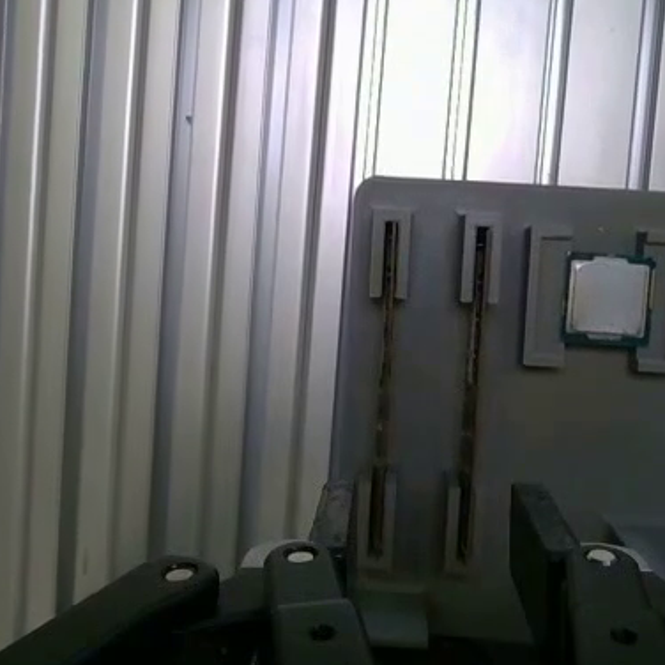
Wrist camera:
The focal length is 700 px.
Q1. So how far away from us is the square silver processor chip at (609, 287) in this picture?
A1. 280 mm

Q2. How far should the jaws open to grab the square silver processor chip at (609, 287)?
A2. 33 mm

